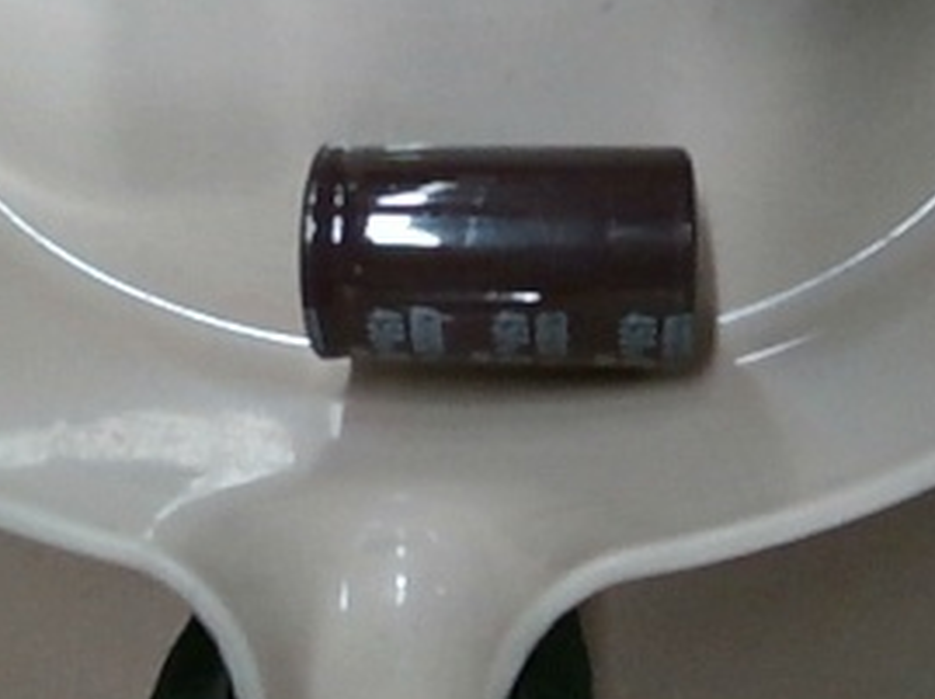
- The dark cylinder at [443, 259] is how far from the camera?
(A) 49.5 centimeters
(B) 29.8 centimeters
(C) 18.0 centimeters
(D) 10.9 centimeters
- (C) 18.0 centimeters
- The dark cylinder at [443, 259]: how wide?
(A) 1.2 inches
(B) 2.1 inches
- (A) 1.2 inches
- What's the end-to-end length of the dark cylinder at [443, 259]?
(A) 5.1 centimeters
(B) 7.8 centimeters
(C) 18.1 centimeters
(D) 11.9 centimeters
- (A) 5.1 centimeters
